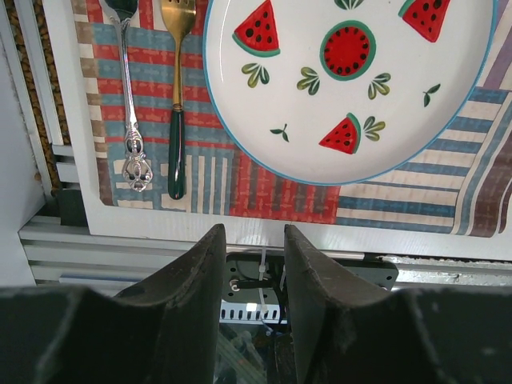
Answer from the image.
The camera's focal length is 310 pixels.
Q: lateral offset of the round glossy plate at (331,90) from the end effector's fingertips. [m] -> right by 0.061 m
Q: lateral offset of the dark green handle from the end effector's fingertips. [m] -> left by 0.065 m
Q: lateral offset of the gold fork from the end effector's fingertips. [m] -> left by 0.053 m
